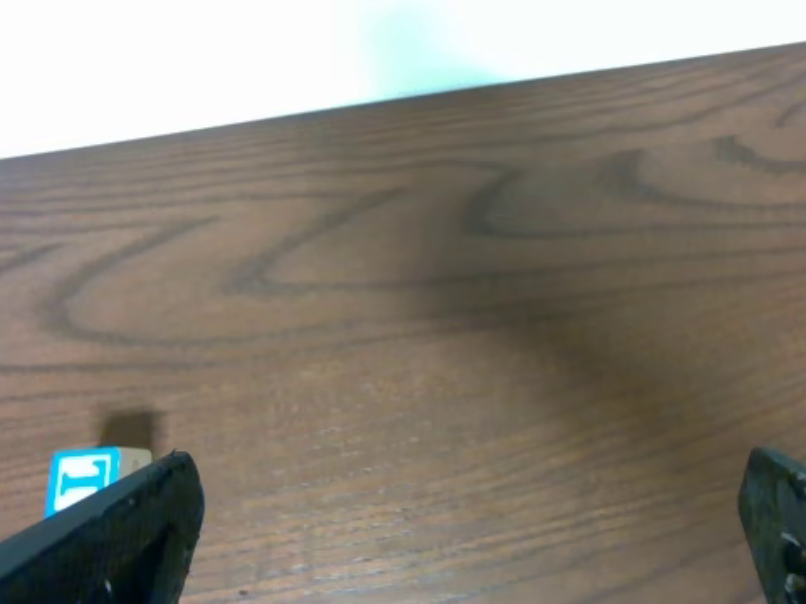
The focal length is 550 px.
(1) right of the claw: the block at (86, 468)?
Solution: No.
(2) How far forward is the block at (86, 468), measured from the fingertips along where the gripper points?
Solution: About 4.6 inches.
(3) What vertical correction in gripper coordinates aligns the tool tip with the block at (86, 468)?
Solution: 3.9 inches down.
